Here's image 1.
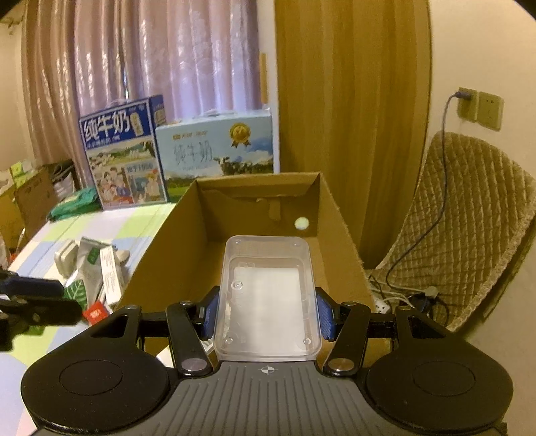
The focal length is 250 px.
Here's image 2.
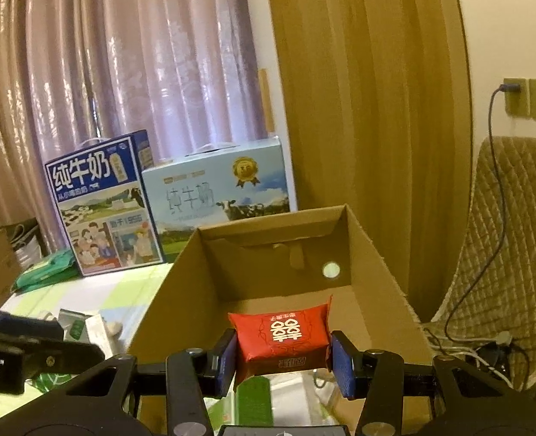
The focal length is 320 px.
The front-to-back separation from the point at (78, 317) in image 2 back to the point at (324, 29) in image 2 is 0.19 meters.
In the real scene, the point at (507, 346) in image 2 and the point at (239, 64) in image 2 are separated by 1.45 meters, point to point.
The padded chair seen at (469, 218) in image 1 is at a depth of 0.46 meters.
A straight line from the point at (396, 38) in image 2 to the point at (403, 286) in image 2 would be 0.68 meters long.
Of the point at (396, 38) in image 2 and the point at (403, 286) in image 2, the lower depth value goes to the point at (396, 38) in image 2.
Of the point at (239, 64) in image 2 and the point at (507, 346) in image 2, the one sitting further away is the point at (239, 64) in image 2.
